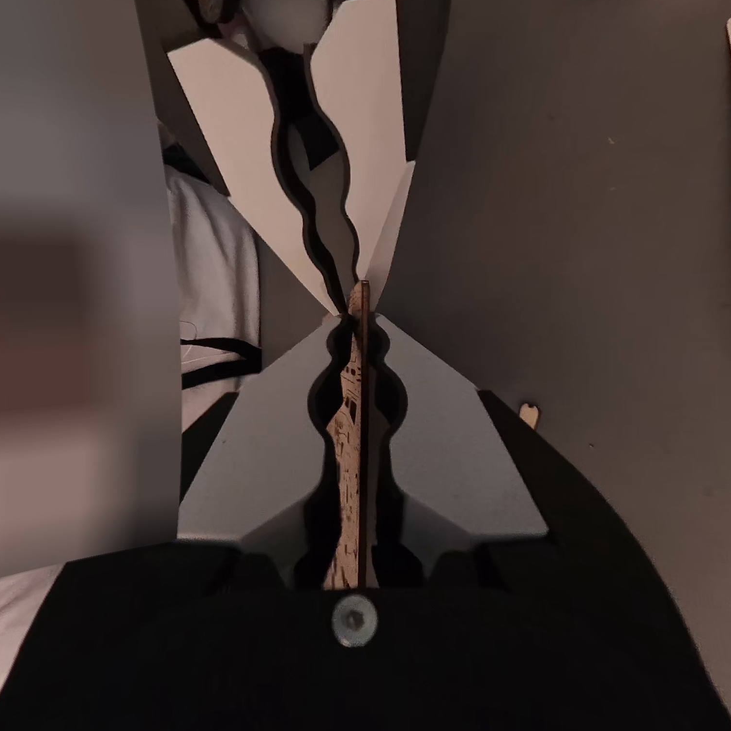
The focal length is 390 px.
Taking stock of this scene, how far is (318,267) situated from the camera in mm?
144

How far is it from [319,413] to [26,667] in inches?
2.57

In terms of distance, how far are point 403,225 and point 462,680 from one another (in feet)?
0.781

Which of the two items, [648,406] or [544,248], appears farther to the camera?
[544,248]

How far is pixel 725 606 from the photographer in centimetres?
14.1

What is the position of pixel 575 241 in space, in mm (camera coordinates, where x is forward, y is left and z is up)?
(174, -94, 56)

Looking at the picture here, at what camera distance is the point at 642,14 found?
154 mm

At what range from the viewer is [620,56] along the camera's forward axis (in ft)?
0.523

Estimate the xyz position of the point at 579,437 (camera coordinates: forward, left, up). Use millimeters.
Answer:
(174, -94, -31)

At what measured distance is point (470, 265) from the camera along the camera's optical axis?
213 mm

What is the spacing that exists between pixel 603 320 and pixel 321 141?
0.782 feet

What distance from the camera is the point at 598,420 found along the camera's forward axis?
0.553ft

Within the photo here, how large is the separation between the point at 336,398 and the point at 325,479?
3.6cm

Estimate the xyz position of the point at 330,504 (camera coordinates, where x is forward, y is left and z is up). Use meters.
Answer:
(0.078, 0.007, -0.027)

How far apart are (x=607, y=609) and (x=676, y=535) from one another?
128 millimetres

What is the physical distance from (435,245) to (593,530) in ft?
0.627

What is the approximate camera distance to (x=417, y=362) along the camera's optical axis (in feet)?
0.346

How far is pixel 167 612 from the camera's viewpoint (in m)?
0.056

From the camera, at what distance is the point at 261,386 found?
97 millimetres
